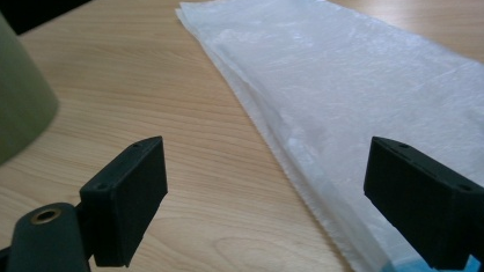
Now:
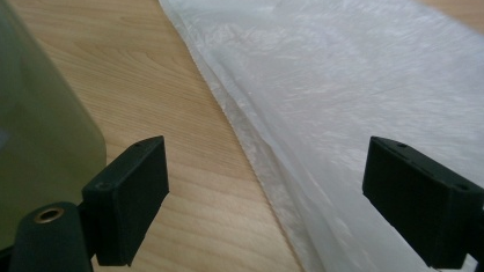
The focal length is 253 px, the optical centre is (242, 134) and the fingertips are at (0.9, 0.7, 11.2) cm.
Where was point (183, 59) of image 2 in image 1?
[197, 53]
